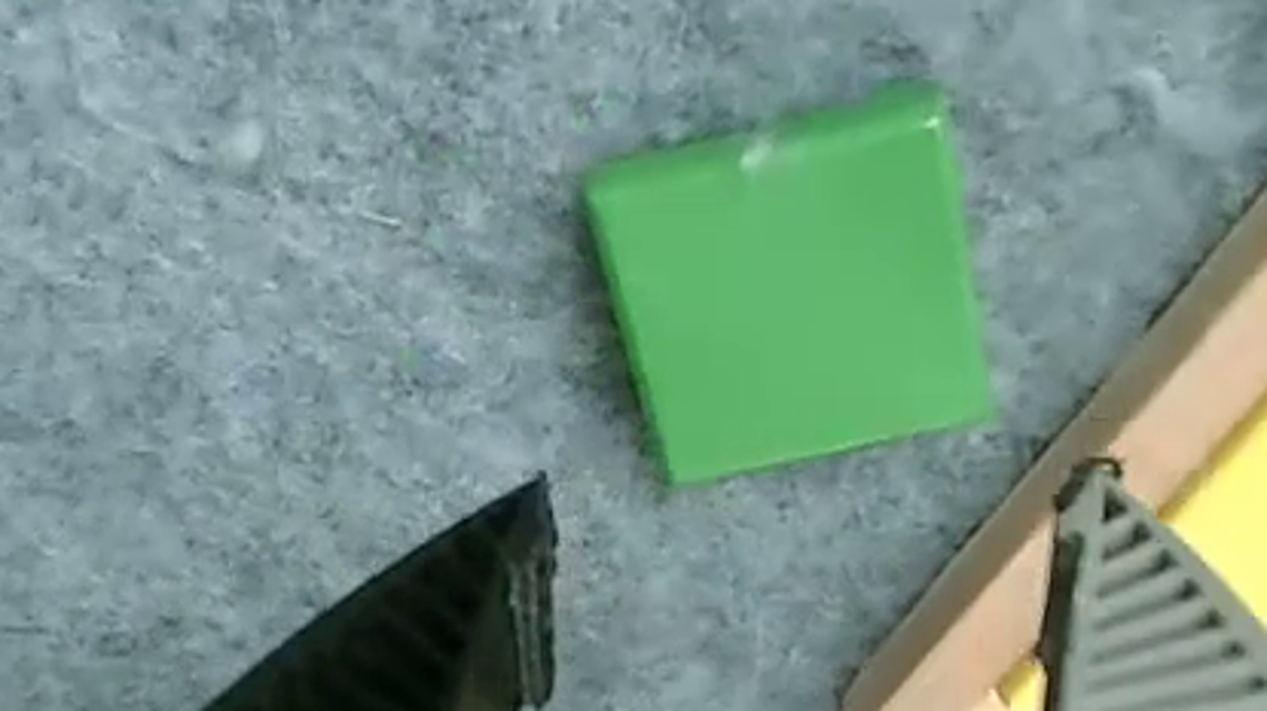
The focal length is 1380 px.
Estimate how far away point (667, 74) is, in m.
0.140
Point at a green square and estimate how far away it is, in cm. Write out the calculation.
Position in the image: (798, 291)
Endpoints: (618, 322), (967, 249)
Apparent size = √((967 − 618)² + (322 − 249)²) = 357 px
Actual size ≈ 3.6 cm
Distance = focal length × actual size / apparent size = 1380 × 3.6 / 357 = 13.9 cm
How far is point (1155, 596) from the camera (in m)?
0.102
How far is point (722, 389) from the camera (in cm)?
14.5
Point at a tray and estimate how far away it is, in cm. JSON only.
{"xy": [1231, 355], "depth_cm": 14.3}
